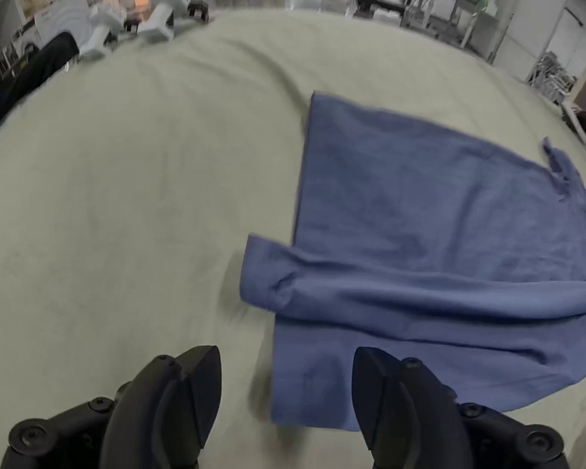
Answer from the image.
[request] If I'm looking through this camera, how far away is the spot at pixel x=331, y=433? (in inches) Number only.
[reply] 4.5
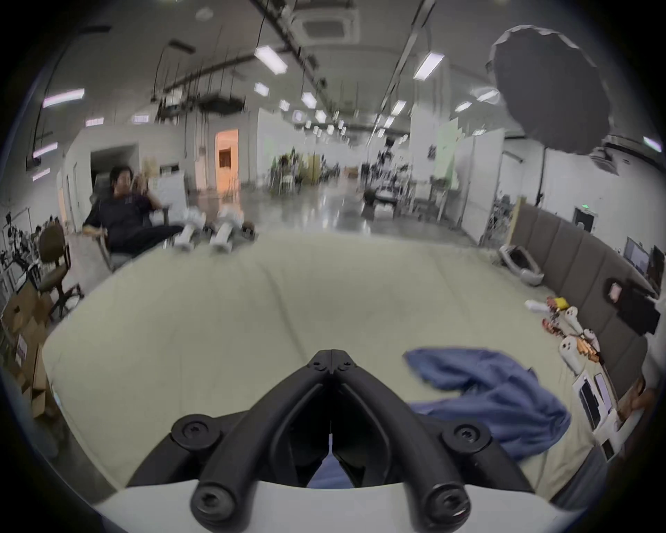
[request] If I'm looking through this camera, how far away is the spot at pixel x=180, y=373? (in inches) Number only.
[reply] 10.2
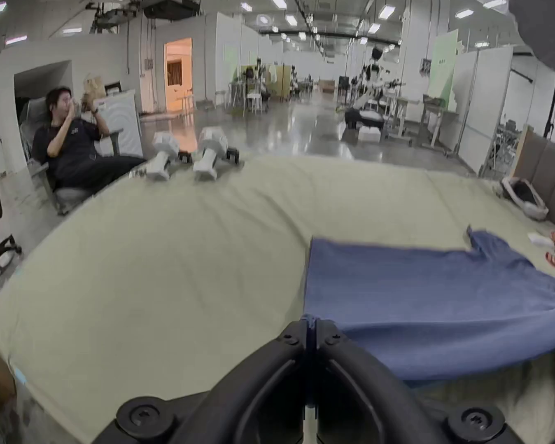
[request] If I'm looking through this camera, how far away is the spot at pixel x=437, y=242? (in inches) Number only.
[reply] 20.1
